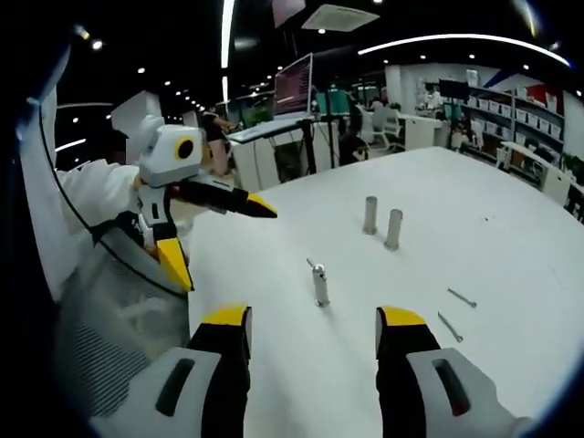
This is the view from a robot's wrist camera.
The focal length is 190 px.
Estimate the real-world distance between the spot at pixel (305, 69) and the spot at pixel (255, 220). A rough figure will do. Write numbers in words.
Twenty-two inches.
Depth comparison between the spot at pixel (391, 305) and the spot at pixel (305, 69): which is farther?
The spot at pixel (305, 69).
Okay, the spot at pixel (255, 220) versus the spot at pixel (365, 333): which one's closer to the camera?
The spot at pixel (365, 333).
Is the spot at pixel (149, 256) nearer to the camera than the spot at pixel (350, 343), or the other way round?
The spot at pixel (350, 343).
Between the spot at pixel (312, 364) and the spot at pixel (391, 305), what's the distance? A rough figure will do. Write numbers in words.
Five inches.
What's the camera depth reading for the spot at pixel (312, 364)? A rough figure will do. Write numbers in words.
Six inches.
